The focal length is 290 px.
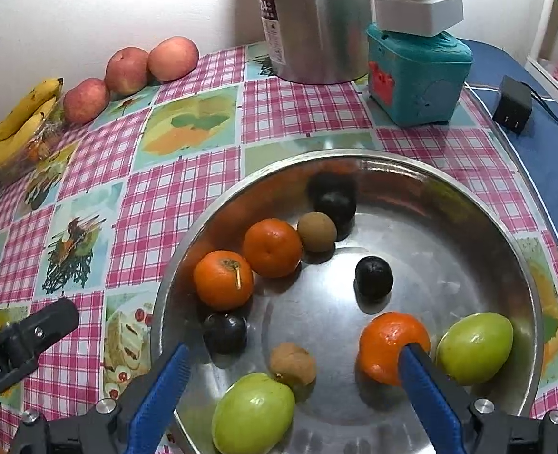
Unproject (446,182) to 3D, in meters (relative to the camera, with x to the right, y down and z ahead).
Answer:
(0.111, -0.033, 0.171)

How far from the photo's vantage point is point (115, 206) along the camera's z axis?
0.26 m

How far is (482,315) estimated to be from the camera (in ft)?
0.42

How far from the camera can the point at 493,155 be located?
0.22m

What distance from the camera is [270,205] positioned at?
0.665 ft

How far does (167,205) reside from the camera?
0.796 feet

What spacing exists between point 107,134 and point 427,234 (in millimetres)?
387

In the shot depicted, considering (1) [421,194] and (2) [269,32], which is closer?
(1) [421,194]

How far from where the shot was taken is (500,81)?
0.936 ft

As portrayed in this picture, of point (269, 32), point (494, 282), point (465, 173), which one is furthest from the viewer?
point (269, 32)

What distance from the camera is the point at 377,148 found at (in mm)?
238

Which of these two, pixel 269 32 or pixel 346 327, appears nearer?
pixel 346 327

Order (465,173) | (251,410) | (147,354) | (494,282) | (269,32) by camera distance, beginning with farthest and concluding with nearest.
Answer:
1. (269,32)
2. (465,173)
3. (147,354)
4. (494,282)
5. (251,410)

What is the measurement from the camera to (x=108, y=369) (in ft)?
0.58

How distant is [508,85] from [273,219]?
11.87 inches

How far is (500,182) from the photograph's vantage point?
202 mm

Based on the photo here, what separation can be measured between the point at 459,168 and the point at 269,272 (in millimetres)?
185

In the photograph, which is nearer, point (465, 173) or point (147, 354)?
point (147, 354)

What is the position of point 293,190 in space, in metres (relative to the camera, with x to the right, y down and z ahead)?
(0.010, -0.026, 0.203)

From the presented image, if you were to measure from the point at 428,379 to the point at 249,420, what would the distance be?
8.7cm

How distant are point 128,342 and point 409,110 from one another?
0.988 ft

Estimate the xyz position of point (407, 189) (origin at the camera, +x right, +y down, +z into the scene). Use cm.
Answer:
(8.8, -2.8, 18.8)

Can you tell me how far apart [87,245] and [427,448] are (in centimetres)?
32.2
